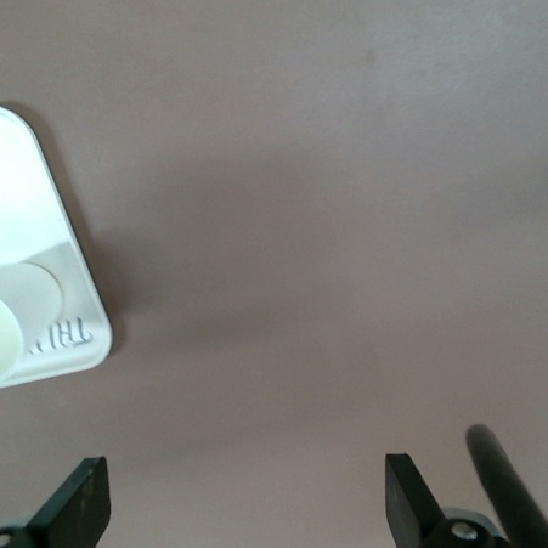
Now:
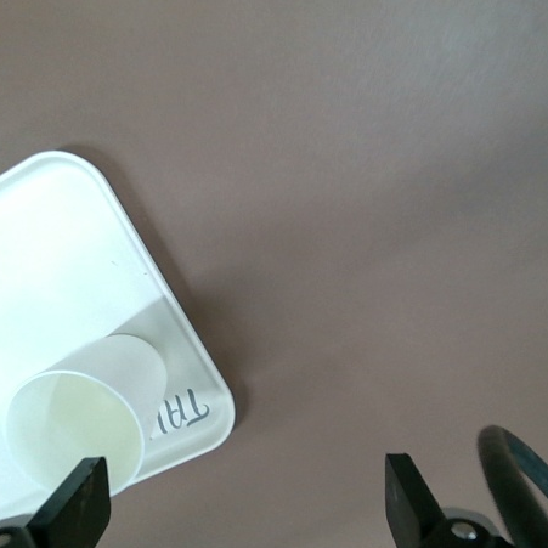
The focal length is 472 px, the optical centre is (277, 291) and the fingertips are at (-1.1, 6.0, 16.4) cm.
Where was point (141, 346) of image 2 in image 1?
[43, 277]
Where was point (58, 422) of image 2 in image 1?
out of view
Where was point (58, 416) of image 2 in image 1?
out of view
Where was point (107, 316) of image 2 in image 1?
[20, 246]
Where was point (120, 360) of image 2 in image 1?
[22, 286]
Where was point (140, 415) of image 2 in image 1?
[26, 333]
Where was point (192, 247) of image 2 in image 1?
[99, 206]
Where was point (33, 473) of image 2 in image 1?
out of view
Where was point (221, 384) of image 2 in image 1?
[103, 320]
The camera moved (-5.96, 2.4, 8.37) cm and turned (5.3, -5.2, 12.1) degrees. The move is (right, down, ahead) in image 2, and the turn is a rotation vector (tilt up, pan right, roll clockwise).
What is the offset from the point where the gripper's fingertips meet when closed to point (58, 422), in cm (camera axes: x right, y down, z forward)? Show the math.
In image 1: out of view, so can't triangulate
Depth ≈ 27.8 cm
Right of the camera = (x - centre x) * depth / focal length = (58 - 277) * 27.8 / 472 = -12.9 cm
Down from the camera = (y - centre y) * depth / focal length = (422 - 291) * 27.8 / 472 = 7.7 cm
From the fingertips = (right, down, depth) - fingertips = (-12.9, 7.7, 27.8) - (-1.1, 6.0, 16.4) = (-11.8, 1.7, 11.4) cm
Is that point where the fingertips would close? no
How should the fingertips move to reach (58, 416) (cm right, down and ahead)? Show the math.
In image 1: out of view, so can't triangulate
Depth ≈ 27.9 cm
Right of the camera = (x - centre x) * depth / focal length = (58 - 277) * 27.9 / 472 = -12.9 cm
Down from the camera = (y - centre y) * depth / focal length = (416 - 291) * 27.9 / 472 = 7.4 cm
From the fingertips = (right, down, depth) - fingertips = (-12.9, 7.4, 27.9) - (-1.1, 6.0, 16.4) = (-11.8, 1.4, 11.5) cm
Is that point where the fingertips would close? no
